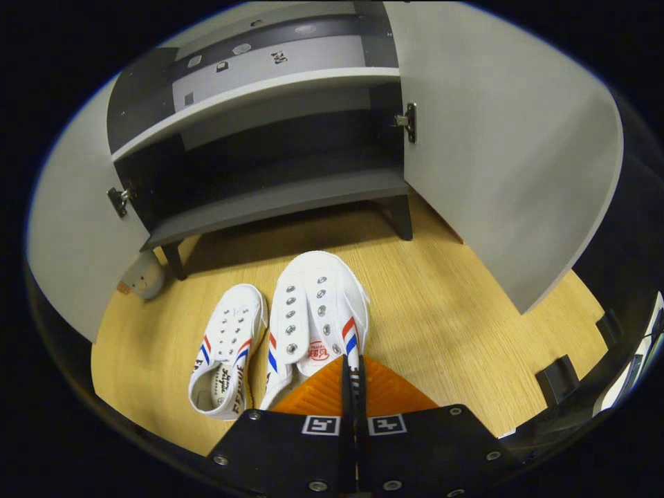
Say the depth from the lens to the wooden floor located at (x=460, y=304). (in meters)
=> about 0.256 meters
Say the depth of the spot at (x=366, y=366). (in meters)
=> about 0.112 meters
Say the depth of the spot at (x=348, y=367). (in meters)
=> about 0.112 meters
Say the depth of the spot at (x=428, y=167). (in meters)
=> about 0.233 meters
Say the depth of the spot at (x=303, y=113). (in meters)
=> about 0.480 meters
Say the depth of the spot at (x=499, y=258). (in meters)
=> about 0.145 meters
